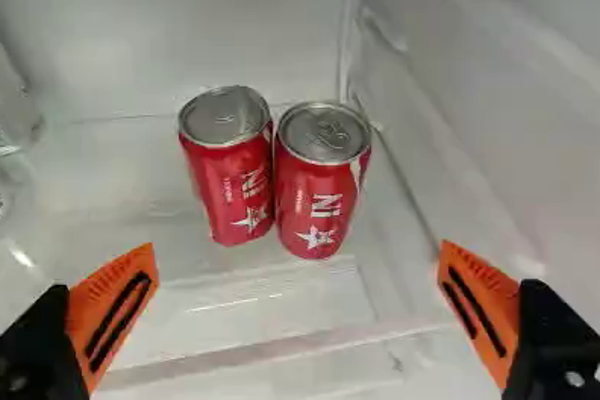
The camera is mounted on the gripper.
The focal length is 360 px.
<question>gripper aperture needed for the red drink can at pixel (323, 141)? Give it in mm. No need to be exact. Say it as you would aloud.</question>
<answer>fifty-two millimetres</answer>
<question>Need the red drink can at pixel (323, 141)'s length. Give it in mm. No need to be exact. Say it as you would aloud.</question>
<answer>one hundred eight millimetres</answer>
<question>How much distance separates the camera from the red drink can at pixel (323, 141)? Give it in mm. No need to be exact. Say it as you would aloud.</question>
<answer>two hundred seven millimetres</answer>
